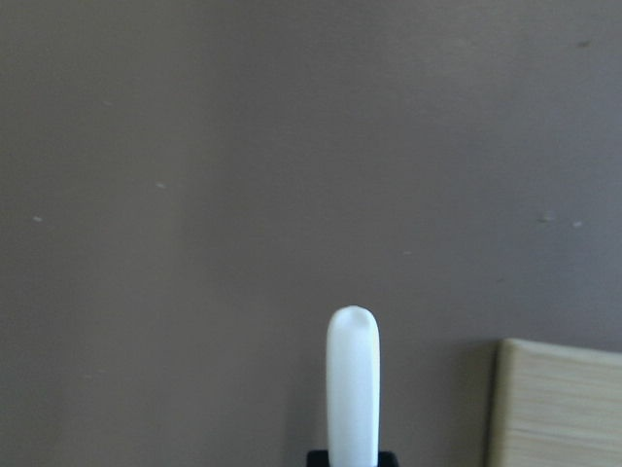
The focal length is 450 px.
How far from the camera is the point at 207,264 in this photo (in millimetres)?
246

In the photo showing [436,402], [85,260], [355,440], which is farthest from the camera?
[85,260]

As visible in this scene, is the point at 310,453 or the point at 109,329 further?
the point at 109,329

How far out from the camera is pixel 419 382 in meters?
0.233

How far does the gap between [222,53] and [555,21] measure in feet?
0.582

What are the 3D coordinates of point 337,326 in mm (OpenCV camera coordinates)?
(9, 32, 151)

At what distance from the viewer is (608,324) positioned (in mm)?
226

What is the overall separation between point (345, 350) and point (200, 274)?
0.123 meters

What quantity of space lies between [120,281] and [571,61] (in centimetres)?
26.8

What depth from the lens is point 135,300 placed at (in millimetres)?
249

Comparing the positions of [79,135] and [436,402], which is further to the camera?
[79,135]

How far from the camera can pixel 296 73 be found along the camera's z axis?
245mm

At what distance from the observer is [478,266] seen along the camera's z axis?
0.233 meters

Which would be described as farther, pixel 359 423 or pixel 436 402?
pixel 436 402

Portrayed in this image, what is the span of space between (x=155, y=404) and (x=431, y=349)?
15.2 centimetres

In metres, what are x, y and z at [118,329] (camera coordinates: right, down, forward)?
(-0.108, 0.054, 0.249)

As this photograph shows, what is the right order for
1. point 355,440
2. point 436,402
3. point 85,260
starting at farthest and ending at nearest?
point 85,260 → point 436,402 → point 355,440

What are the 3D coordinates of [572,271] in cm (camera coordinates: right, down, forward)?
(13.3, 2.0, 22.9)

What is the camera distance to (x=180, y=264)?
247mm

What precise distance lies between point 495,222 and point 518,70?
0.080 meters

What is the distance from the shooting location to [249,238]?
9.63 inches

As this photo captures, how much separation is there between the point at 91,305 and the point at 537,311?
0.785ft

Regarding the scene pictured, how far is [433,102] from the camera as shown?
0.779ft
